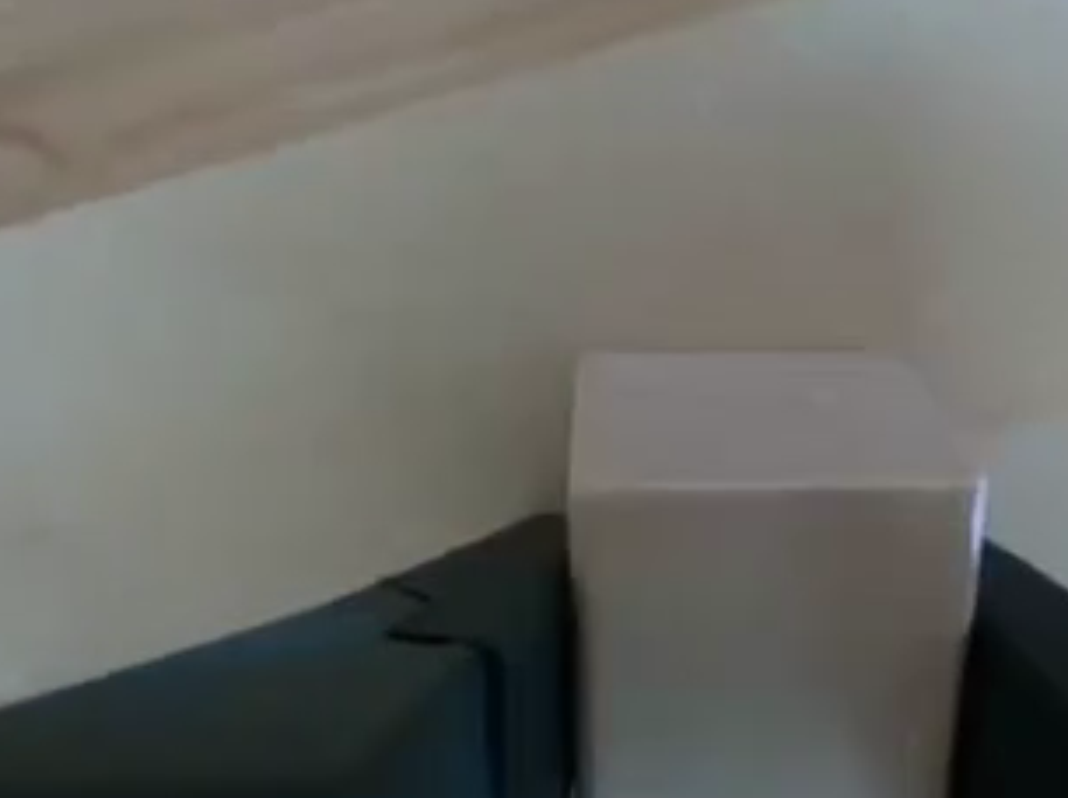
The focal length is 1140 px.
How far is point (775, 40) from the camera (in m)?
0.094
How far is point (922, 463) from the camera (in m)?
0.081
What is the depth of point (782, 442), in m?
0.084
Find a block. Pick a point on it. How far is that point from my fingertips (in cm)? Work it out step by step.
Where the fingertips would meet: pixel (729, 578), depth: about 11.0 cm
Block: pixel (772, 477), depth: about 7.9 cm
Ahead = object depth - fingertip depth = 7.9 - 11.0 = -3.1 cm
Right of the fingertips: about 0.0 cm
Down from the fingertips: about -1.2 cm
Straight-line distance = sqrt(ahead^2 + right^2 + down^2) = sqrt((-3.1)^2 + 0.0^2 + (-1.2)^2) = 3.3 cm
